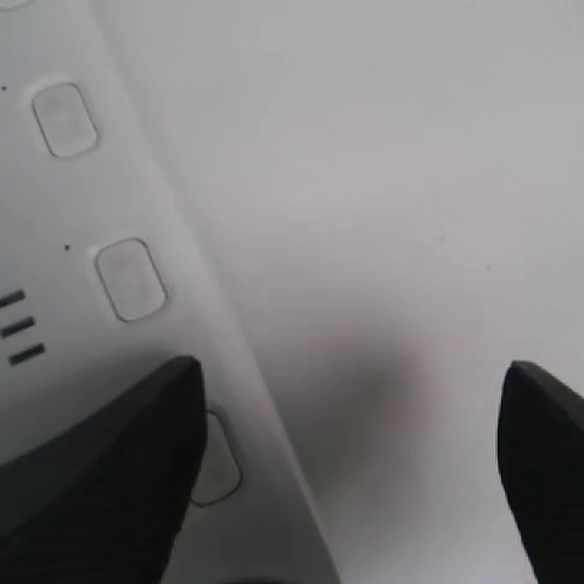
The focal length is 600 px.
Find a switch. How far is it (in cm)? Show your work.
Position in the image: (125, 268)
Edges: (116, 243), (145, 316)
Span in pixels = sqrt((145 - 116)^2 + (316 - 243)^2) = 79 px
Physical span ≈ 1.8 cm
Depth = focal length * physical span / span in pixels = 600 * 1.8 / 79 = 13.7 cm
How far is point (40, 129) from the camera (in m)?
0.136
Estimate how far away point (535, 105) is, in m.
0.175
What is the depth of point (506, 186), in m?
0.170
